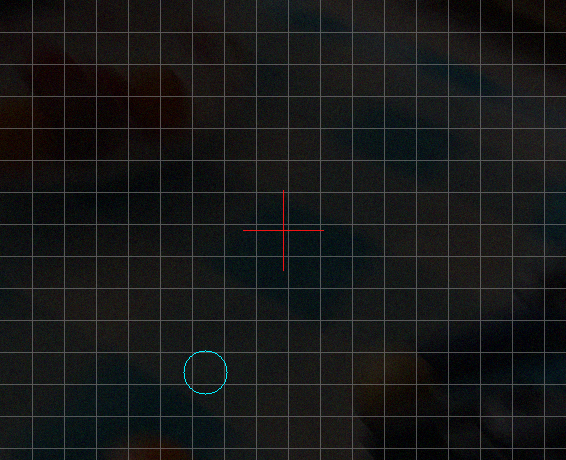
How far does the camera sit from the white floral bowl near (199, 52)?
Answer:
36.2 centimeters
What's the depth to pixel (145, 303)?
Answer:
24.8 centimeters
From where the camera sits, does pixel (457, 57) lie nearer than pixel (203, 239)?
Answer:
No
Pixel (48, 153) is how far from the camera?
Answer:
28.8 centimeters
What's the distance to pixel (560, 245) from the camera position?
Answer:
29.6 centimeters
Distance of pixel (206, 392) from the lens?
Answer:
22.0 centimeters
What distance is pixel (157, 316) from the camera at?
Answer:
24.4 centimeters
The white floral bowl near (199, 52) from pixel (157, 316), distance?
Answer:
18.2 centimeters
